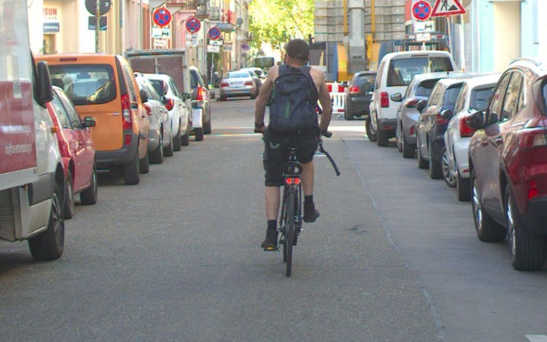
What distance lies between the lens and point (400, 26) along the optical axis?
69462 mm

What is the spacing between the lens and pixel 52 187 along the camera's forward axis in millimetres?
15450

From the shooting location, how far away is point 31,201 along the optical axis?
1543 centimetres

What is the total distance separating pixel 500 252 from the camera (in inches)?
668

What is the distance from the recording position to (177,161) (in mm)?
32304

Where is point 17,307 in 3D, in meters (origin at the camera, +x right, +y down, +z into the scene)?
(-1.73, 0.91, 13.48)

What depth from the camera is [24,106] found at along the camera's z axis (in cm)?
1398

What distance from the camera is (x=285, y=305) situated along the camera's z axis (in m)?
13.1

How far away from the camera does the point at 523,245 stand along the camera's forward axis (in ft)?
49.9

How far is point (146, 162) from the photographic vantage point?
2683cm

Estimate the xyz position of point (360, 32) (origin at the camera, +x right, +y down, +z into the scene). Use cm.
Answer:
(306, -481, 6962)

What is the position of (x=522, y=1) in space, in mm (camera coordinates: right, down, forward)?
(7527, -5089, 59972)
